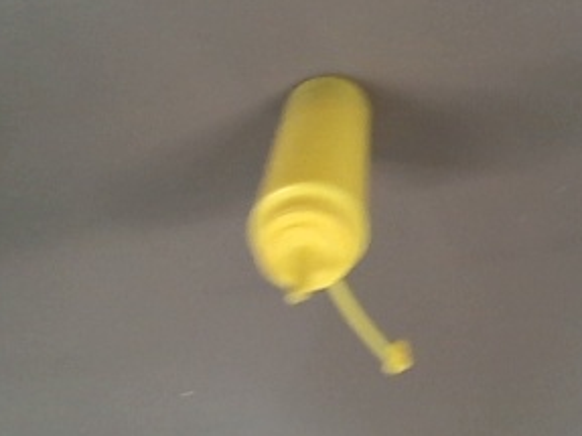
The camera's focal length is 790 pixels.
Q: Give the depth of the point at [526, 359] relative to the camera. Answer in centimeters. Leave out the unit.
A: 51.4
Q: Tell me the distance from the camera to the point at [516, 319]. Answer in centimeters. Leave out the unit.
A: 49.7
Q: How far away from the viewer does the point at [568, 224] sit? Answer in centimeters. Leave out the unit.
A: 45.7
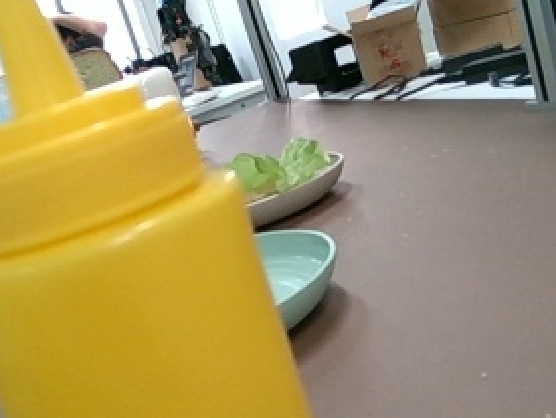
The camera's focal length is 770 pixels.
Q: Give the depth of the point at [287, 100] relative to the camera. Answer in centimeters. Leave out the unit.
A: 187.9
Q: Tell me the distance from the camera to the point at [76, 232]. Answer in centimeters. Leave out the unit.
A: 9.9
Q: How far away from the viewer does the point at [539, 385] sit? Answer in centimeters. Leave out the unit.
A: 28.7
